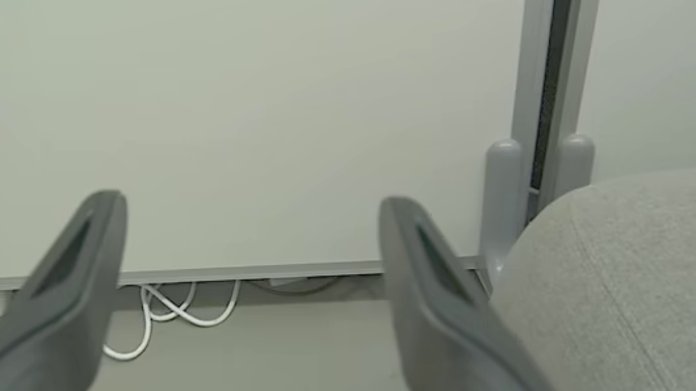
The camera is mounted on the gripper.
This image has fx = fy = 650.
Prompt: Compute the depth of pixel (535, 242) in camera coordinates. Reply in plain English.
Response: Around 0.478 m.

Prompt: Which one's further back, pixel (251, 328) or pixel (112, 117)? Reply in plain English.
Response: Pixel (251, 328) lies farther out.

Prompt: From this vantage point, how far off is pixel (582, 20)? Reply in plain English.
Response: The camera is 0.708 m from pixel (582, 20).

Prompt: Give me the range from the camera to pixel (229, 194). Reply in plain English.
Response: Around 0.779 m.

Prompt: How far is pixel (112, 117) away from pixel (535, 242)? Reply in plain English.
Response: Around 0.484 m, point to point.

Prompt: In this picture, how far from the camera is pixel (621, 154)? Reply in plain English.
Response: 0.797 m.

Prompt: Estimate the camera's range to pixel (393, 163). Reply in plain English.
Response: 0.775 m or so.

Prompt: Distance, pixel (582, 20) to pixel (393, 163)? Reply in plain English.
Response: Straight line: 0.251 m.

